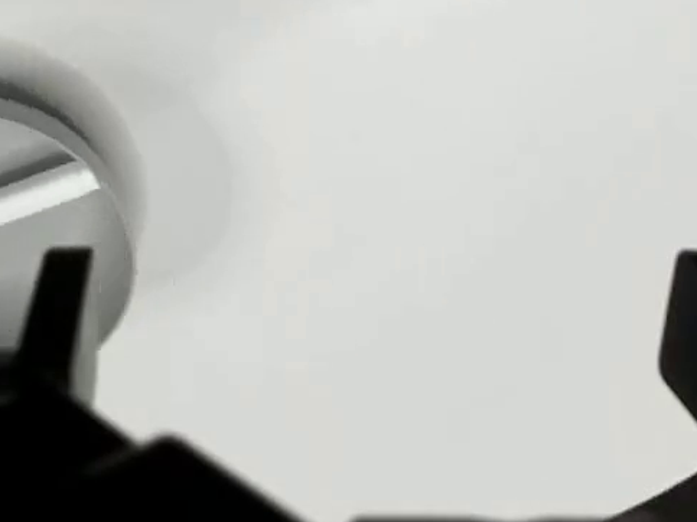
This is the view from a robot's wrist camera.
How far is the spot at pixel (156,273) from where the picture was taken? 620 mm
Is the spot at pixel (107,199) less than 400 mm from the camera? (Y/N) N
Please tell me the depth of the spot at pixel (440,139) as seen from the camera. 590 mm
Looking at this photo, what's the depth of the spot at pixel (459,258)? 635 mm
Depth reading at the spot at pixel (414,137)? 588 mm
